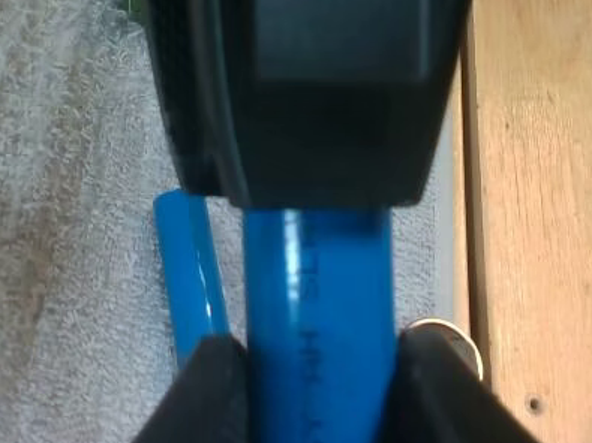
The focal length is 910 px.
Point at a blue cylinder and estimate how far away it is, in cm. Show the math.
Location: (313, 346)
Edges: (249, 339), (394, 333)
Apparent size = sqrt((394 - 249)^2 + (339 - 333)^2) = 145 px
Physical size ≈ 1.5 cm
Distance from the camera = focal length * physical size / apparent size = 910 * 1.5 / 145 = 9.4 cm
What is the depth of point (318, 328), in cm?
8.8
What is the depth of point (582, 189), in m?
0.362
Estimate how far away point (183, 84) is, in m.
0.096
